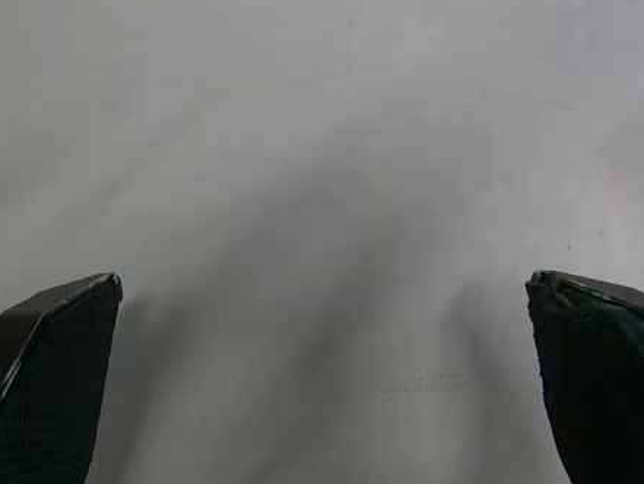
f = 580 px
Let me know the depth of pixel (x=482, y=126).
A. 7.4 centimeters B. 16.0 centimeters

B

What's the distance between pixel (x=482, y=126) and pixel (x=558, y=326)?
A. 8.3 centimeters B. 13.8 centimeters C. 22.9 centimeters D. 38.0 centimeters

A

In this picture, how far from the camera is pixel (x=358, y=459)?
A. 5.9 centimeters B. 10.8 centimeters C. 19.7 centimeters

B

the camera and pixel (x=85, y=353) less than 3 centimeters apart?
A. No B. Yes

A

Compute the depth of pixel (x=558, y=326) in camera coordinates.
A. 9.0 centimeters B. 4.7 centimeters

A

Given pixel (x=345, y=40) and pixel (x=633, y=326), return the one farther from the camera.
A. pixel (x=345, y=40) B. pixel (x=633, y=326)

A

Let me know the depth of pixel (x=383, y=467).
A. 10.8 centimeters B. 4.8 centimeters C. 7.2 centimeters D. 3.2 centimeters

A

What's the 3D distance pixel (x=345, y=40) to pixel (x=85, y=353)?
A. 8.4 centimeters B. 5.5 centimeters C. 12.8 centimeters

C

